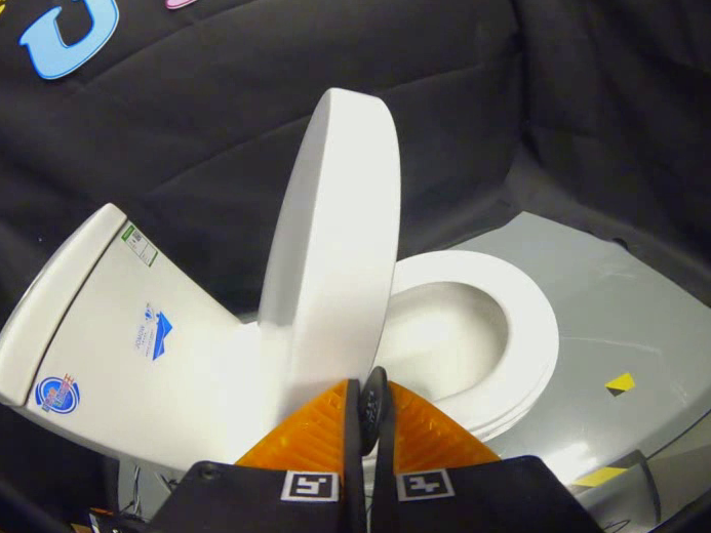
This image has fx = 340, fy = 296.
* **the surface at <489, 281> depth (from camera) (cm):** 43.1
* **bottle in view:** no
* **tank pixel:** <132, 346>
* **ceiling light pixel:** no ceiling light visible
